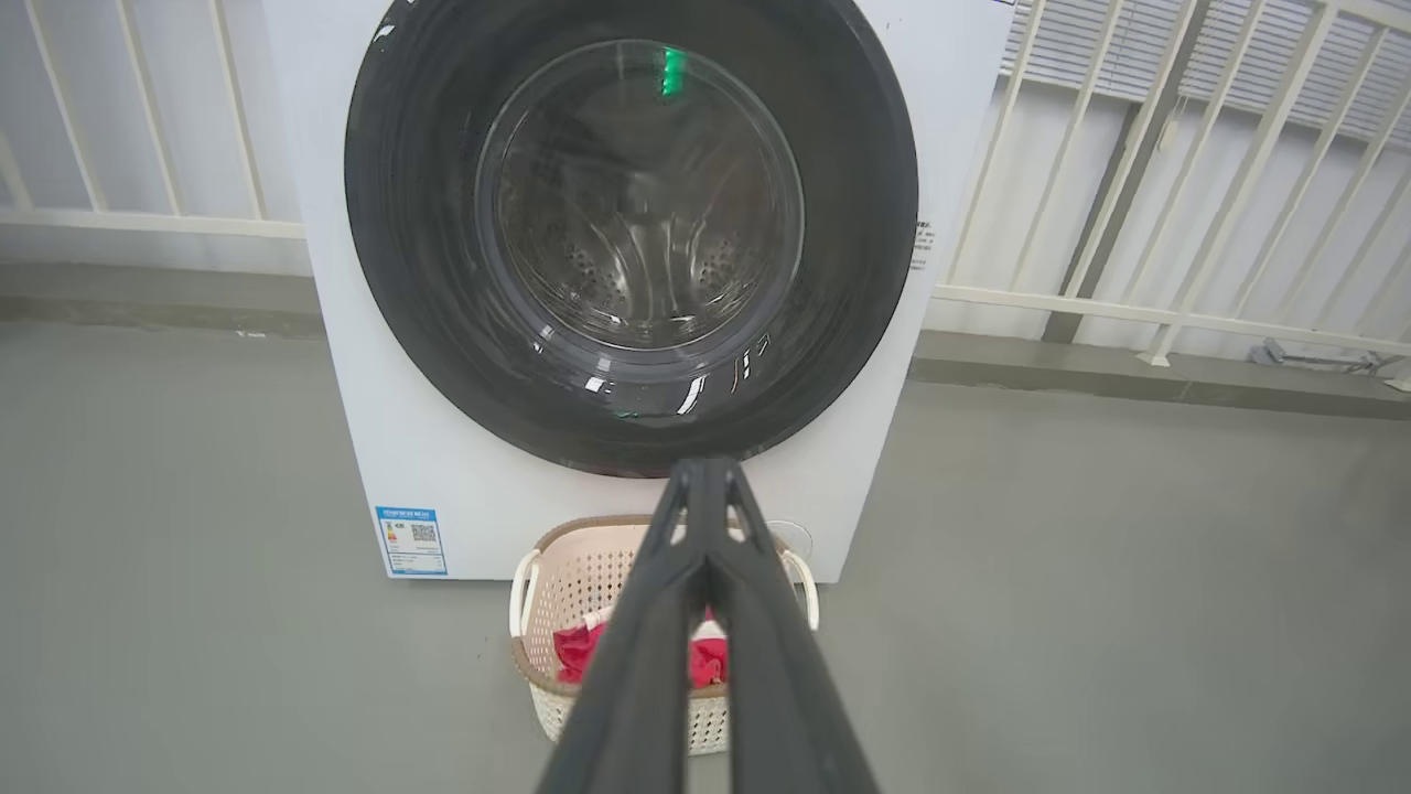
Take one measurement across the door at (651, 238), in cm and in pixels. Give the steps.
Physical size ≈ 45.1 cm
Endpoints: (355, 238), (912, 238)
Apparent size = 912 − 355 = 557 px
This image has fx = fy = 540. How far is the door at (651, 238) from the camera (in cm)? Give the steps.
Distance from the camera = focal length × physical size ÷ apparent size = 540 × 45.1 ÷ 557 = 43.7 cm
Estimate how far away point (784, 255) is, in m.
0.492
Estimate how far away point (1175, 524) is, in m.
0.910
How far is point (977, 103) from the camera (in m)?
0.444
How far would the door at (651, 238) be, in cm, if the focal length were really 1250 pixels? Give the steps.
Distance from the camera = focal length × physical size ÷ apparent size = 1250 × 45.1 ÷ 557 = 101.2 cm
